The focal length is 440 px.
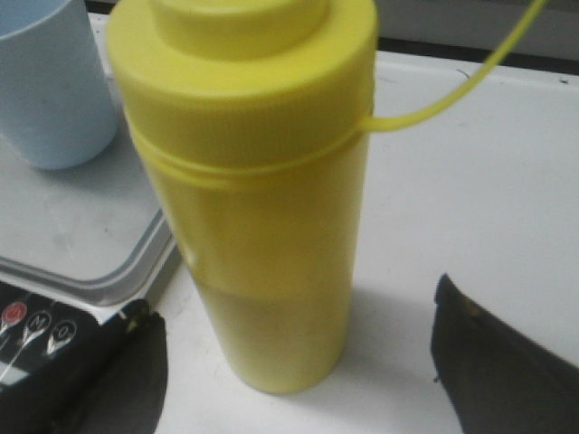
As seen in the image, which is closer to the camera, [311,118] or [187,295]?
[311,118]

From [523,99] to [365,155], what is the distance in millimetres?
267

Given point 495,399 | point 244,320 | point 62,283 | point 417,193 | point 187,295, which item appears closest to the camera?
point 495,399

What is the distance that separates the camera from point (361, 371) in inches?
8.32

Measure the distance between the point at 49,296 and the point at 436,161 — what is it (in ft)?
0.791

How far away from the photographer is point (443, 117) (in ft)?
1.070

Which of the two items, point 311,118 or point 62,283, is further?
point 62,283

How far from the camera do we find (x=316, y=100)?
0.290ft

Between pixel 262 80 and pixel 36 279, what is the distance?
18.7cm

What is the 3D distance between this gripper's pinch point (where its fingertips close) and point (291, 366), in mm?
74

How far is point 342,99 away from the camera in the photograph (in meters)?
0.093

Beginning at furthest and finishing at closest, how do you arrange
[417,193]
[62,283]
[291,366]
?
[417,193]
[62,283]
[291,366]

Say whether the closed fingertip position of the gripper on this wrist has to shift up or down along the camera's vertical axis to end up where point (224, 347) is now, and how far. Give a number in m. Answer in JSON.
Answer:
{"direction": "down", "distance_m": 0.029}

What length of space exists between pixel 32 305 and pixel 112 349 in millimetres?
158

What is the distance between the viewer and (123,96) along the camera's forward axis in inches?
3.94

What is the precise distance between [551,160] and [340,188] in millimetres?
241

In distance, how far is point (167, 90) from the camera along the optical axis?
0.287ft

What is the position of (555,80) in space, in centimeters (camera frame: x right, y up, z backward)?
(20.5, 9.6, -34.4)

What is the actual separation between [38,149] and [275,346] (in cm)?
16.1

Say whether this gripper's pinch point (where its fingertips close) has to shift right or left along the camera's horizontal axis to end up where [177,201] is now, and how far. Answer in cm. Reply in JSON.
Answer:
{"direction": "left", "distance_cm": 3.0}

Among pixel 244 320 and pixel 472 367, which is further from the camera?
pixel 244 320

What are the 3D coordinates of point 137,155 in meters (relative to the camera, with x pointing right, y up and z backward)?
(-0.087, 0.030, -0.258)

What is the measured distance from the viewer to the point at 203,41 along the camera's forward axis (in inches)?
3.45

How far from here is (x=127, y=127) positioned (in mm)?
272

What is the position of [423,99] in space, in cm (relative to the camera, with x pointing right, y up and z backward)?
(10.4, 8.2, -34.0)

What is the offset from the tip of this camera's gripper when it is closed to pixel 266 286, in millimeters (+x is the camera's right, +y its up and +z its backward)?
(-9, 8, -17)

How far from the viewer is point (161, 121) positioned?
3.66 inches
